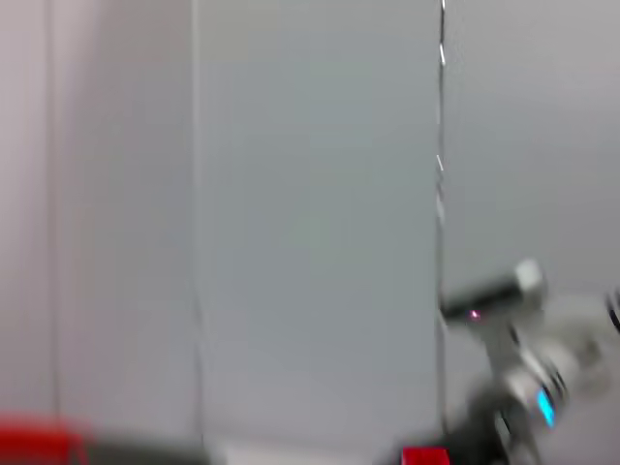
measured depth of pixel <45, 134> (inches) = 28.8
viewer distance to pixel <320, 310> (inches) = 37.5
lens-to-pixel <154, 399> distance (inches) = 34.3
